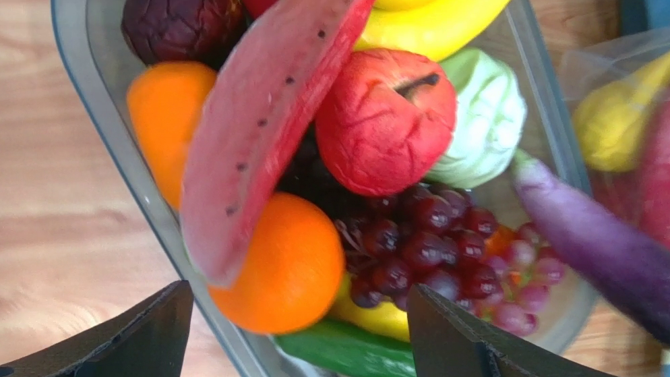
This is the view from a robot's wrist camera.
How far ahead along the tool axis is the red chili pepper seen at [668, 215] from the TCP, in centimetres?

11.4 cm

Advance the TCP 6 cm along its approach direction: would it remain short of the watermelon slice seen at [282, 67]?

yep

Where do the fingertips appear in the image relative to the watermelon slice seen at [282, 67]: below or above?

below

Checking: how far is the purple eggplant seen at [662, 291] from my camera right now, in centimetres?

23.1 cm

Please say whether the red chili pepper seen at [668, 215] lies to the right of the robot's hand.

yep

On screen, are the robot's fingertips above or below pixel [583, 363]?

above

